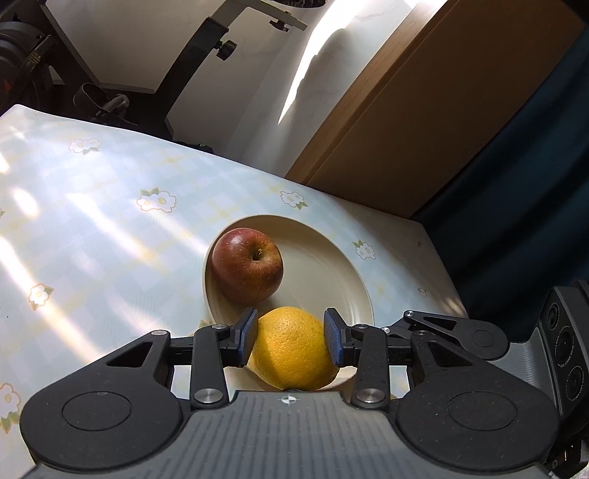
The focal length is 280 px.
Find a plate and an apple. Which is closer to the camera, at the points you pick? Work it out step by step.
Plate: at (320, 280), depth: about 32.5 cm
Apple: at (246, 260), depth: about 22.3 cm
Compare the depths: 22.3 < 32.5
Closer to the camera: apple
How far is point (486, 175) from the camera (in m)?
0.508
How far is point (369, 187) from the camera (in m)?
0.523
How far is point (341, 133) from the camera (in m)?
0.415
